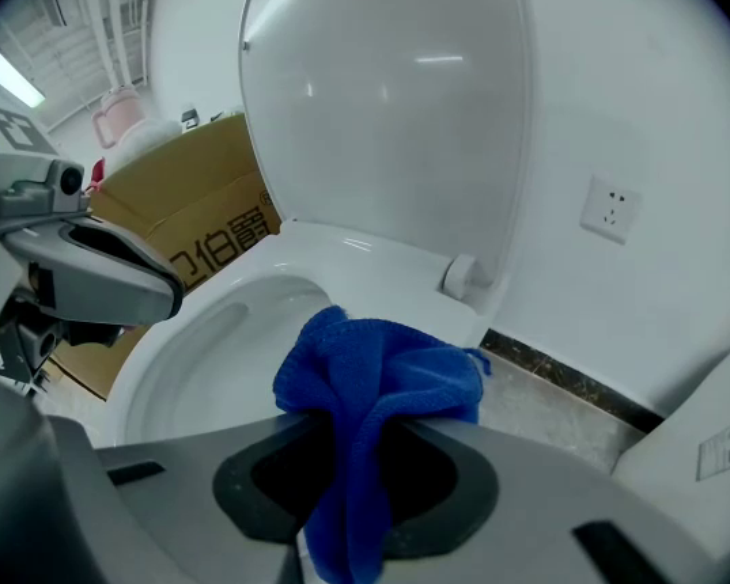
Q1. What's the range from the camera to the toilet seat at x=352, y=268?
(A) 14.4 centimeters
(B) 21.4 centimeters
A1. (B) 21.4 centimeters

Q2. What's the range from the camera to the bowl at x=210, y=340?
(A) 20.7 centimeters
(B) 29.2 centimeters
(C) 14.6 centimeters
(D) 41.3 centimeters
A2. (B) 29.2 centimeters

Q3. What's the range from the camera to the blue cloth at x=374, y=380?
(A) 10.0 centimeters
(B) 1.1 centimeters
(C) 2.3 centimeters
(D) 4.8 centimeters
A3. (A) 10.0 centimeters

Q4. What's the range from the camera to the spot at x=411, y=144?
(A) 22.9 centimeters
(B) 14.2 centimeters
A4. (B) 14.2 centimeters

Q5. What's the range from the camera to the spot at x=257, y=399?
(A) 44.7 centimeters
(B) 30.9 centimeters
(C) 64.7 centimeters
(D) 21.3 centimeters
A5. (B) 30.9 centimeters

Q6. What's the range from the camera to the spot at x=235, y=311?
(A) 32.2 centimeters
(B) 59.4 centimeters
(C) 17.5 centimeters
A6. (A) 32.2 centimeters

